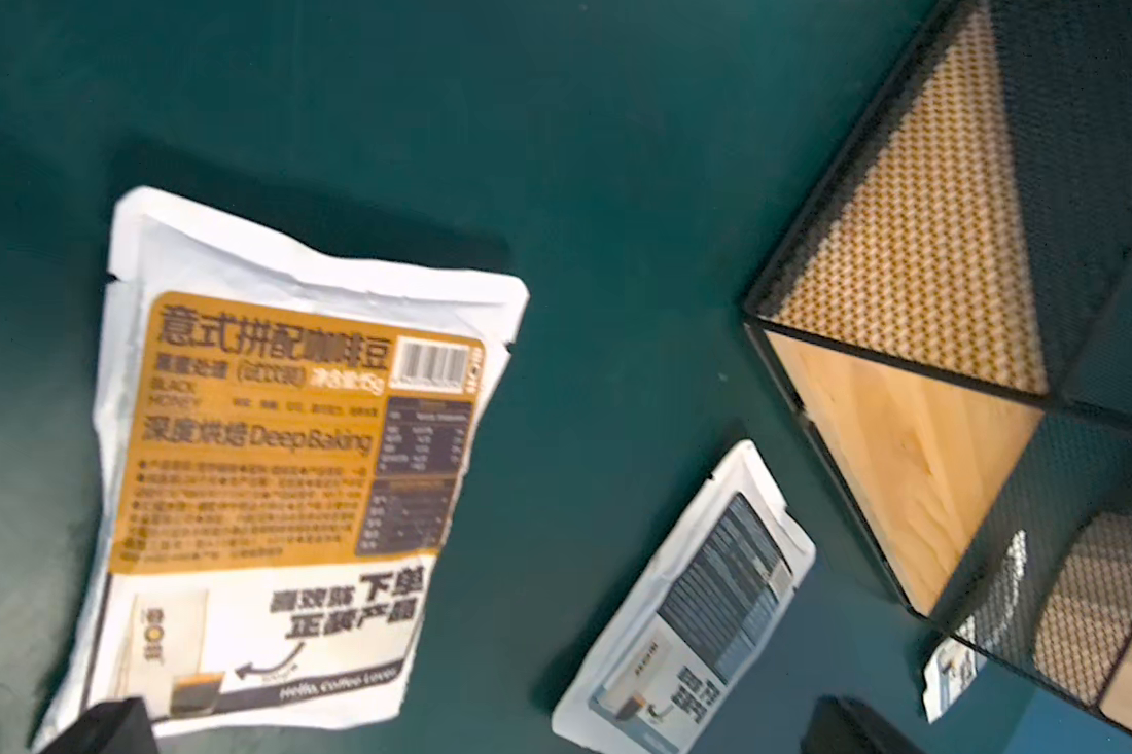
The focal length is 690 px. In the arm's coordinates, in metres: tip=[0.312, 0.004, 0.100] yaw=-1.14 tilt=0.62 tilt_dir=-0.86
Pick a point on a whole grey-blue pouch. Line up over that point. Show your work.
Whole grey-blue pouch: at (686, 618)
Going straight down, the gripper lands at: (293, 466)
Error right in the image ≈ 0.147 m
Error up in the image ≈ -0.111 m
Image right, in the arm's axes = (cos(yaw), sin(yaw)) = (cos(-1.14), sin(-1.14)) = (0.418, -0.909)
Image up, in the arm's axes = (-sin(yaw), cos(yaw)) = (0.909, 0.418)
Move = error right · image right + error up · image up = 0.147 · (0.418, -0.909) + (-0.111) · (0.909, 0.418) = (-0.039, -0.180) m
Target = tip + move = (0.312, 0.004) + (-0.039, -0.180) = (0.273, -0.176) m
Distance to move = √((-0.039)² + (-0.180)²) = 0.184 m
Lined up already (within 0.02 m)? 0.184 ≥ 0.02, so no
